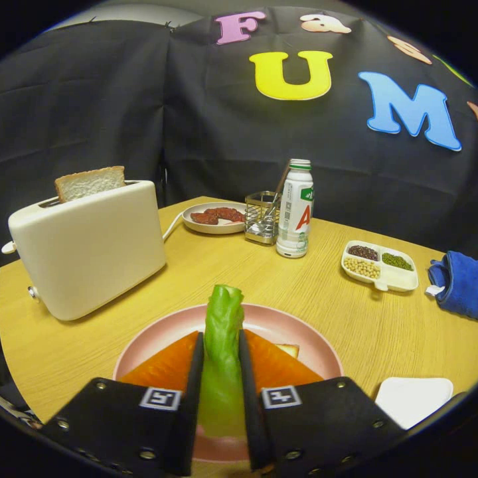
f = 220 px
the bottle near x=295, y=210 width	6 cm
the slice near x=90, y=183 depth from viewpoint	23 cm
